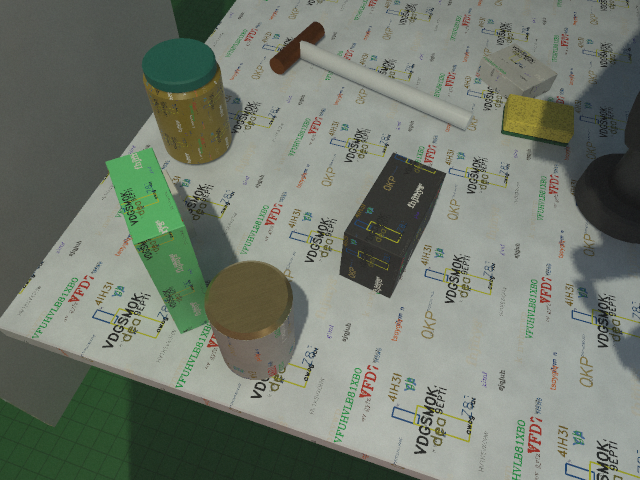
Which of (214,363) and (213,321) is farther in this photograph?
(214,363)

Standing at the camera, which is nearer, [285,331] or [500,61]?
[285,331]

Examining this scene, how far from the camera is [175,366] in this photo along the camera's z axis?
19.30 inches

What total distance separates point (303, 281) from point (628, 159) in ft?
1.267

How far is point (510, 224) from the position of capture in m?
0.597

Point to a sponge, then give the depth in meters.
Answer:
(538,120), 0.661 meters

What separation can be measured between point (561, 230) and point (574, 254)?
3.4 centimetres

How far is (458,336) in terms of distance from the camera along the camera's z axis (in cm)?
51.6

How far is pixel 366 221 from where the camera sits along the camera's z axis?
1.604ft

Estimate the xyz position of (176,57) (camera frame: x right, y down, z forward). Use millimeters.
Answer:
(-160, -203, 552)

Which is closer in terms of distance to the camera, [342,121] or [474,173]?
[474,173]

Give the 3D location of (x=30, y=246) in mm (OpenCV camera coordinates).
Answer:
(-590, 13, 1011)

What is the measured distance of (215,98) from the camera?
0.570 metres

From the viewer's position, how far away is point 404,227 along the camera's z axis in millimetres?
486

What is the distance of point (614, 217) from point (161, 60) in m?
0.541

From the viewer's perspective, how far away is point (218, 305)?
1.336ft

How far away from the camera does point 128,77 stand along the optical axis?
1.172 m

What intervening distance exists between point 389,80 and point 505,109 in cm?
16.6
